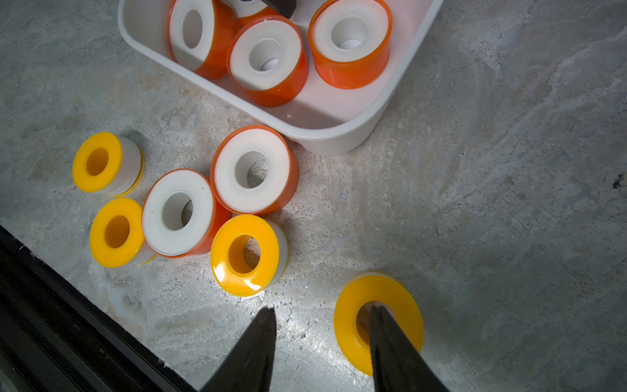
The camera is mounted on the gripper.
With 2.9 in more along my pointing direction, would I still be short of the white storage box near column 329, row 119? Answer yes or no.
yes
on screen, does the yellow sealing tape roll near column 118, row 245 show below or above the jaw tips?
The yellow sealing tape roll near column 118, row 245 appears above the jaw tips in the image.
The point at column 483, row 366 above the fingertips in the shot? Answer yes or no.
No.
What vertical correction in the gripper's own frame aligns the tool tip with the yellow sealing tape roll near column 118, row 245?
Shift 0.042 m down.
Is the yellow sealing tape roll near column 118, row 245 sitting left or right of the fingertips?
Should be left.
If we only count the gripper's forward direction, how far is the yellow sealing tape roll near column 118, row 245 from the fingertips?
Approx. 0.096 m.
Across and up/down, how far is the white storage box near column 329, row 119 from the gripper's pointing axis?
The gripper should go 0.010 m right and 0.055 m up.
